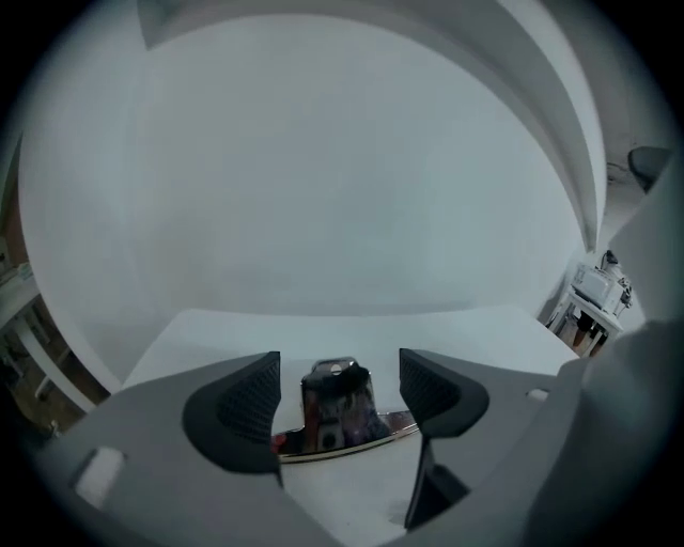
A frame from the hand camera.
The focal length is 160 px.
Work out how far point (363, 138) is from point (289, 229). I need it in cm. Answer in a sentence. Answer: Point (289, 229) lies at a distance from point (363, 138) of about 23 cm.
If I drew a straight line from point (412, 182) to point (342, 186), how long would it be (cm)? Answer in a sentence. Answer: From point (412, 182) to point (342, 186) it is 14 cm.
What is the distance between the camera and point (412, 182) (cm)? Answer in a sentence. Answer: From the viewpoint of this photo, point (412, 182) is 28 cm away.
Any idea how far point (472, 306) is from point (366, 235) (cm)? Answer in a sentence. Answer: Measured in 3D, the distance from point (472, 306) to point (366, 235) is 49 cm.
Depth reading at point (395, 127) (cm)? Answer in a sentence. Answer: Measured from the camera, point (395, 127) is 22 cm away.
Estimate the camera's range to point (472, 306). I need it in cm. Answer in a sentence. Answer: From the viewpoint of this photo, point (472, 306) is 49 cm away.
